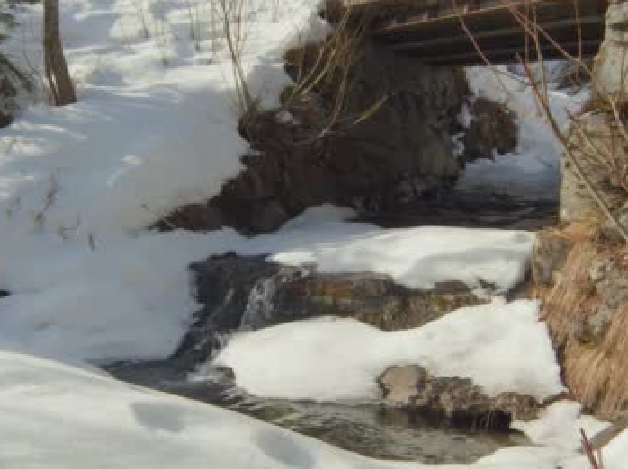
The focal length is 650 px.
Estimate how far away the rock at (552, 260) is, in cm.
446.5
